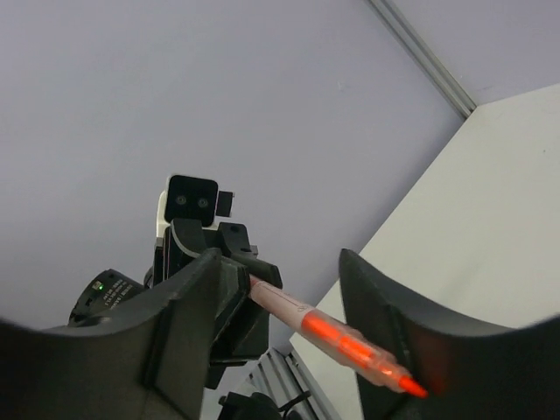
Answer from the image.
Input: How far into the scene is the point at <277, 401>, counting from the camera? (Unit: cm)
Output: Close to 60.7 centimetres.
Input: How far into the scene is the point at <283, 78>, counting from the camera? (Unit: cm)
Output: Close to 72.1 centimetres.
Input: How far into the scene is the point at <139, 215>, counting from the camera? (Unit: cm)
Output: Close to 66.9 centimetres.
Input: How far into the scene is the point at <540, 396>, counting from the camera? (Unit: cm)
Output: Close to 3.9 centimetres.
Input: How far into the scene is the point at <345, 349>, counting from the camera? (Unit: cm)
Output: Close to 8.7 centimetres.
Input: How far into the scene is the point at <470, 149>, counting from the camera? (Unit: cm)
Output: Close to 70.9 centimetres.
